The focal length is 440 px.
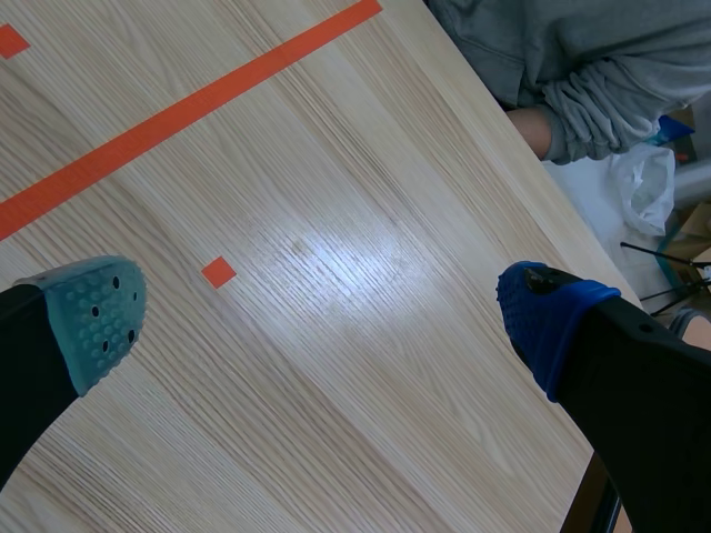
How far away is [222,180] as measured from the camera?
1.175ft

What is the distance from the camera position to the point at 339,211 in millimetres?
404

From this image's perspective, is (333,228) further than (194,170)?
Yes

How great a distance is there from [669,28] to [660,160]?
5.244 ft

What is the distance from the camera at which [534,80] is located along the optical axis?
2.225 ft

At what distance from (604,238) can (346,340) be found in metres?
1.92

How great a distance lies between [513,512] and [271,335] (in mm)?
308

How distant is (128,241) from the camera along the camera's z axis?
317 mm

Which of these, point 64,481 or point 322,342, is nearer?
point 64,481

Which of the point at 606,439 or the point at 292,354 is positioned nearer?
the point at 606,439

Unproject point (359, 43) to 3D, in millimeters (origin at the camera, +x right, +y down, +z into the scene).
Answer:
(-3, -231, 452)

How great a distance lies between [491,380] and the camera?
45.2 centimetres

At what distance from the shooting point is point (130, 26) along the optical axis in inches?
13.61

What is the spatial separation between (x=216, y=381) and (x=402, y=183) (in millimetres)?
257

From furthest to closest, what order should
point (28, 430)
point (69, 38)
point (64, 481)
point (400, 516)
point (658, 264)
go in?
point (658, 264) > point (400, 516) > point (69, 38) > point (64, 481) > point (28, 430)

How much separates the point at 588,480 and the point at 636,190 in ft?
6.02

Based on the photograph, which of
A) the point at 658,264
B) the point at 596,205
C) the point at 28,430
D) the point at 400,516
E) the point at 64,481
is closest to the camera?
the point at 28,430

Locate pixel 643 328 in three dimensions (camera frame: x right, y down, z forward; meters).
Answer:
(0.052, 0.012, 0.079)

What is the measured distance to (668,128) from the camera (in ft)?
5.96

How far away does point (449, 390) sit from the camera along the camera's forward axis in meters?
0.42

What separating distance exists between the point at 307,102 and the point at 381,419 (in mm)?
300

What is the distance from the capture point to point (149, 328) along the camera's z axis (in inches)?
12.30

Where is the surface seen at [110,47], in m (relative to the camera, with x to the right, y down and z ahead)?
(-0.197, -0.170, 0.335)
